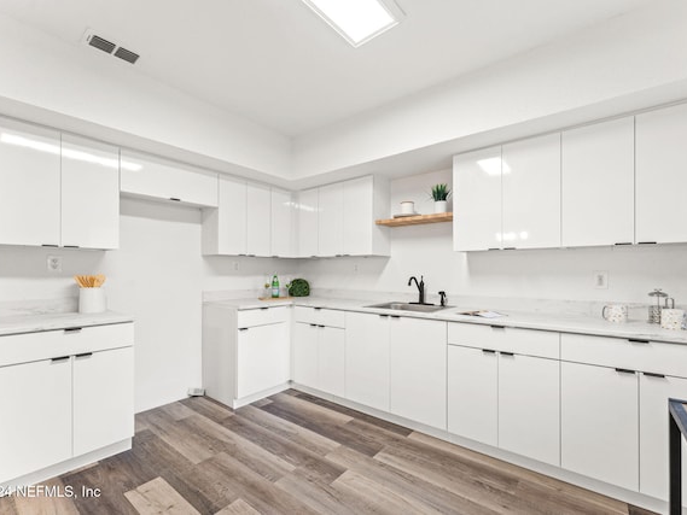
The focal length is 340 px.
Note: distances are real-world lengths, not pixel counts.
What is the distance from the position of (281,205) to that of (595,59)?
10.2 ft

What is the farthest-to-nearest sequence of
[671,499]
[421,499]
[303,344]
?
1. [303,344]
2. [421,499]
3. [671,499]

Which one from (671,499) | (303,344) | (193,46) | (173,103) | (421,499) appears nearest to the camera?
(671,499)

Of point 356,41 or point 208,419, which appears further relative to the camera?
point 208,419

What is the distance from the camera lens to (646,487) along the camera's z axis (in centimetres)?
178

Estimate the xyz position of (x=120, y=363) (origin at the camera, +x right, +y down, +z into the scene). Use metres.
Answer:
(-1.55, 0.74, 2.41)

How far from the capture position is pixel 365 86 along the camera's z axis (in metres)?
2.69

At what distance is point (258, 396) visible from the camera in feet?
11.0

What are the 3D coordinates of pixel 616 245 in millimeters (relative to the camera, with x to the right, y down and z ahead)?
(1851, -81, 2250)

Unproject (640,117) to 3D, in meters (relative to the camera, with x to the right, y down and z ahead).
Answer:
(1.82, -0.86, 2.03)

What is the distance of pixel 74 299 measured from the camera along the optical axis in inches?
108

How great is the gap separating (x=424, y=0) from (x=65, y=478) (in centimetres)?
353

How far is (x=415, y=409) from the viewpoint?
2696 mm

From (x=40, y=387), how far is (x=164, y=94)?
2.20 m

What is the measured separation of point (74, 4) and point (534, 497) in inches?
149

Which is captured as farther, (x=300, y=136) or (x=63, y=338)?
(x=300, y=136)

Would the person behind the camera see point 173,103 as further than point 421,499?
Yes

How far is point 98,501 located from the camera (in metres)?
1.95

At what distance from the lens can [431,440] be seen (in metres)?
2.55

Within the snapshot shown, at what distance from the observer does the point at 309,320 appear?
350 centimetres

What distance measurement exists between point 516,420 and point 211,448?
213cm

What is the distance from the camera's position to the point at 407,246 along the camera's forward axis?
3.55 meters

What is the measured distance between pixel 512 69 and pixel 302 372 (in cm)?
319
